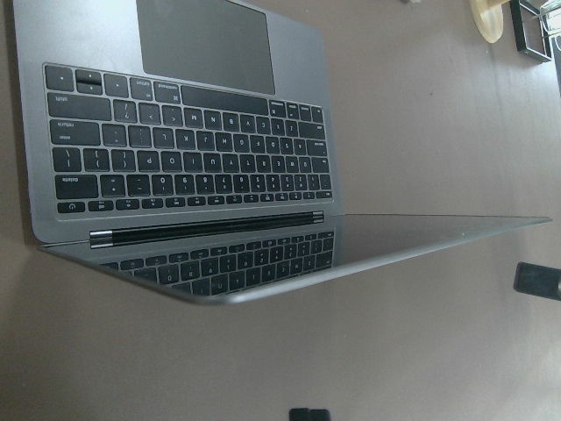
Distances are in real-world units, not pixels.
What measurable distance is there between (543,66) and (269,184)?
3.517ft

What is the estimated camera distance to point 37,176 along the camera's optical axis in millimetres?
263

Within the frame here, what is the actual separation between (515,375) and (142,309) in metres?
0.738

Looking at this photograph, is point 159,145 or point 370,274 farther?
point 370,274

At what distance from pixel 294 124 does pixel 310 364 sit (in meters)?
0.247

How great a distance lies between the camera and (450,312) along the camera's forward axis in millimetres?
615

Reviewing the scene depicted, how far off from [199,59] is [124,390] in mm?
271

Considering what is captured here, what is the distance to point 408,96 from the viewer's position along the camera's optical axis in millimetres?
601

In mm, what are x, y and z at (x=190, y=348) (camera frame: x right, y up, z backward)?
(-73, -110, -330)

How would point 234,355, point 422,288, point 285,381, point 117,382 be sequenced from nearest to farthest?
point 117,382
point 234,355
point 285,381
point 422,288

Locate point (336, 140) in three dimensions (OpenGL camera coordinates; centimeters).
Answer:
(6.5, 8.4, -47.7)

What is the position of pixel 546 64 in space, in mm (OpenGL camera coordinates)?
(731, 408, -1115)

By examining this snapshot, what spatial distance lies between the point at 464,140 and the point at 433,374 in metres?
0.396

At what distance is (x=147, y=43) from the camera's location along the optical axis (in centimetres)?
32.3

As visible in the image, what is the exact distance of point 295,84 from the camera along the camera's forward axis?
43.1 cm

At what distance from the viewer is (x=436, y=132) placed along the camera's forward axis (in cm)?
65.0

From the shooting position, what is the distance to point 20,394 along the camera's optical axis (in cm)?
25.1

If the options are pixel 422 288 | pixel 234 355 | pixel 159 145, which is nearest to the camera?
pixel 159 145

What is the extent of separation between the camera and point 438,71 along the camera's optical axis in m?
0.674

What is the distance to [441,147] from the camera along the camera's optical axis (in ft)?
2.142

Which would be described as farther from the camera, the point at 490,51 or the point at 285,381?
the point at 490,51

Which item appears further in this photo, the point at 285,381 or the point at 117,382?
the point at 285,381

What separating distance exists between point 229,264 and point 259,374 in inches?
9.56
